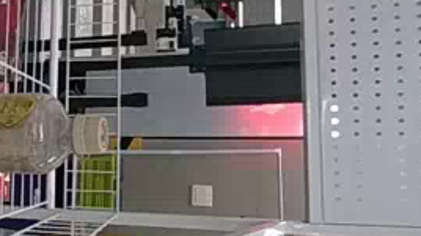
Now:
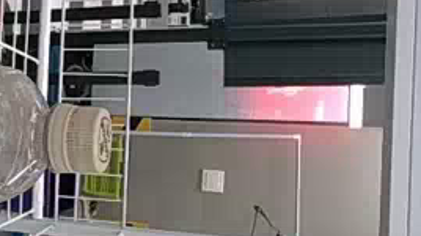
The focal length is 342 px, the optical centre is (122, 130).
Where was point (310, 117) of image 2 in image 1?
[291, 132]
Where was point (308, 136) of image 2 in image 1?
[288, 149]
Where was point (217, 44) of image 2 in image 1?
[198, 68]
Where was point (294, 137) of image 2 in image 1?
[275, 151]
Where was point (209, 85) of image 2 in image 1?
[195, 105]
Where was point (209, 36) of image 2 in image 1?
[191, 61]
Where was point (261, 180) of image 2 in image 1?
[247, 193]
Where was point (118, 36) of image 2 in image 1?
[108, 64]
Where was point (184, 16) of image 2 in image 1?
[172, 40]
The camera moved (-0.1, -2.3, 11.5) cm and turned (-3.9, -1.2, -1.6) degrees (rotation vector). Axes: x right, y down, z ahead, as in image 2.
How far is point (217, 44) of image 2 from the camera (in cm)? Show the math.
Match in image 1: (198, 68)
Lens distortion: small
Without the rotation = (198, 68) rotated by (3.9, 1.2, 1.6) degrees = (209, 46)
Disparity in x = 209 - 217 = -8 px, too small to triangulate
Depth by eye: about 123.5 cm
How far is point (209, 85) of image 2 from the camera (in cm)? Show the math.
Match in image 1: (195, 105)
Lens distortion: small
Without the rotation = (195, 105) rotated by (3.9, 1.2, 1.6) degrees = (204, 83)
Disparity in x = 204 - 209 = -5 px, too small to triangulate
Depth by eye: about 198.2 cm
